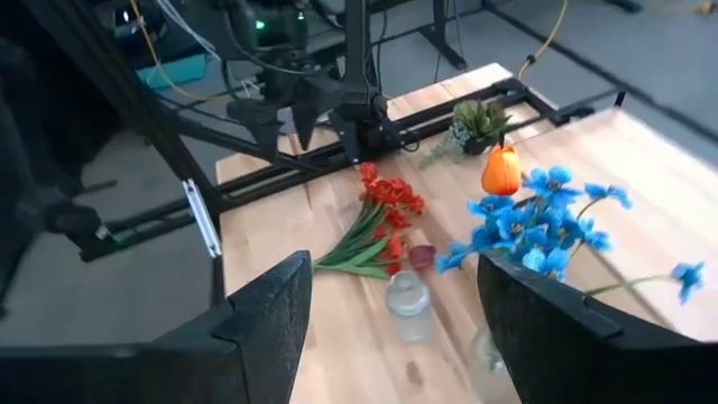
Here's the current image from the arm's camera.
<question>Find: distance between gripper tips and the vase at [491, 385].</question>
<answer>44.7 cm</answer>
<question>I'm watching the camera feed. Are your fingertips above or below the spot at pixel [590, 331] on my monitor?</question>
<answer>above</answer>
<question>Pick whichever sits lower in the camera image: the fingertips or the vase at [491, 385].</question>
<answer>the vase at [491, 385]</answer>
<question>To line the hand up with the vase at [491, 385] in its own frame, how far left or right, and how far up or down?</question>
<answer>right 15.0 cm, then down 33.3 cm</answer>
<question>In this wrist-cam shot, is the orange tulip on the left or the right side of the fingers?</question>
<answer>right</answer>
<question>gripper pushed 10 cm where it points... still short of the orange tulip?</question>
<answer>yes</answer>
